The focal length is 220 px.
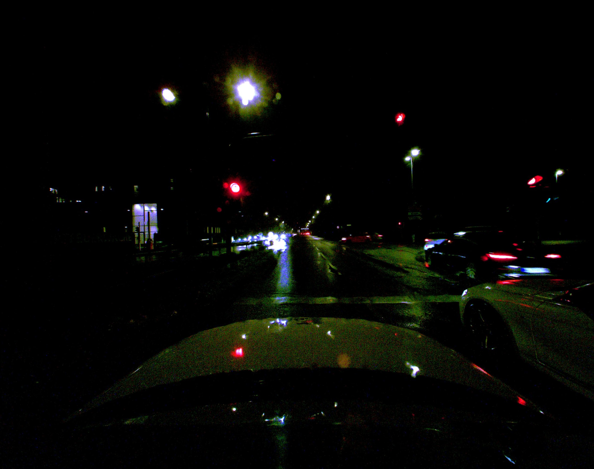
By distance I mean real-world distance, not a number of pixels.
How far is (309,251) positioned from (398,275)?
33.9 ft

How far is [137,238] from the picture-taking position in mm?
32922

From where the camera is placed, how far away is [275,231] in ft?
138

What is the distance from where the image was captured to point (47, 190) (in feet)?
9.48

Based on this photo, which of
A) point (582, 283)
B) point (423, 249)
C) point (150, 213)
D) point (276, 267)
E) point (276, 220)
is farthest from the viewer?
point (276, 220)

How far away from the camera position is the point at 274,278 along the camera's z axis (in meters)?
7.75

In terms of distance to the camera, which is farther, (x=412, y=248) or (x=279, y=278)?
(x=412, y=248)

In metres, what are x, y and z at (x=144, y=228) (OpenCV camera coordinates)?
(-19.87, -0.57, 28.26)

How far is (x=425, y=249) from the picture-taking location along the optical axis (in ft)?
50.6

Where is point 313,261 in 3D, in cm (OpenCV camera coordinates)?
(68, 154, 1227)

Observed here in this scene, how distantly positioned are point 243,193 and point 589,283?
8577 mm

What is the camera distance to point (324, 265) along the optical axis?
10.6 m

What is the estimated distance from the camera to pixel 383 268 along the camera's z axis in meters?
9.60

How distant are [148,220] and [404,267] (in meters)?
30.7

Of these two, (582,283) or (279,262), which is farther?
(279,262)

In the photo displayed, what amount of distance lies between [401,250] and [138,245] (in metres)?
29.4

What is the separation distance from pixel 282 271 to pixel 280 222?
33342mm

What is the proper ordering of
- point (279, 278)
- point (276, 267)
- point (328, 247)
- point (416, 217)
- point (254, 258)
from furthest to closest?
1. point (416, 217)
2. point (328, 247)
3. point (254, 258)
4. point (276, 267)
5. point (279, 278)

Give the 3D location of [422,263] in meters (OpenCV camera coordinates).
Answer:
(5.80, 1.41, 10.61)

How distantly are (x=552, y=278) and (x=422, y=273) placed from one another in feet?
18.8

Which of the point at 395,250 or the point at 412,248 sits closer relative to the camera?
the point at 395,250

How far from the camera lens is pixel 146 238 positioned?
34680 millimetres

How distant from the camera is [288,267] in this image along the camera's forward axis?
33.8 feet
